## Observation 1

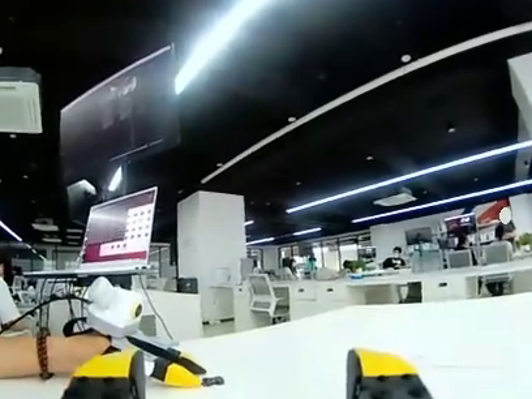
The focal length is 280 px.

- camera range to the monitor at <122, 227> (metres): 0.78
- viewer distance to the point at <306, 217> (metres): 5.40
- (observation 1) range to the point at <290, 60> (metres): 2.47
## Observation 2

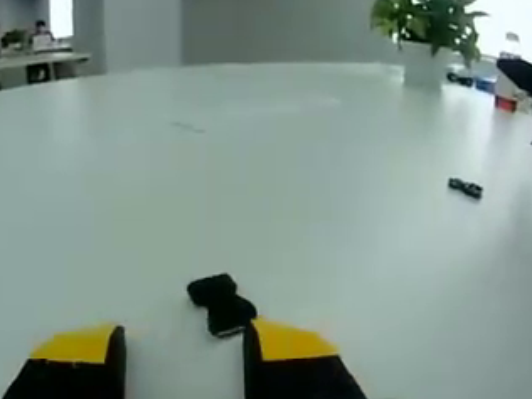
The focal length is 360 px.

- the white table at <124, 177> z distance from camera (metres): 0.26
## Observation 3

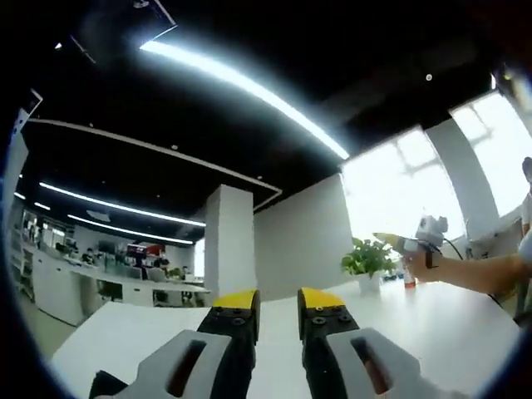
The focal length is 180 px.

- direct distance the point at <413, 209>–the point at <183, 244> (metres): 6.57
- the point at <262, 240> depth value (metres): 4.12
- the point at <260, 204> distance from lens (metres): 4.34
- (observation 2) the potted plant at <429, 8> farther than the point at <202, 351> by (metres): 0.77
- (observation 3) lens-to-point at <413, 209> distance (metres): 1.90
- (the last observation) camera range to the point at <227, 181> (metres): 3.54
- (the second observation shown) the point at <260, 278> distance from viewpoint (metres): 0.17
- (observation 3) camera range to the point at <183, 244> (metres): 5.67
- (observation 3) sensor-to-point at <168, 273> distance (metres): 4.49
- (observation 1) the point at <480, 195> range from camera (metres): 4.82
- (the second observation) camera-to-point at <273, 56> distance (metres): 3.01
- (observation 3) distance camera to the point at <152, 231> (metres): 5.27
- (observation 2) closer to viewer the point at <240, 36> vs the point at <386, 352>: point at <386, 352>
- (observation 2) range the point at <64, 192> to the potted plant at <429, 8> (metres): 1.09
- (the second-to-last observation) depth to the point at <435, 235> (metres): 0.22
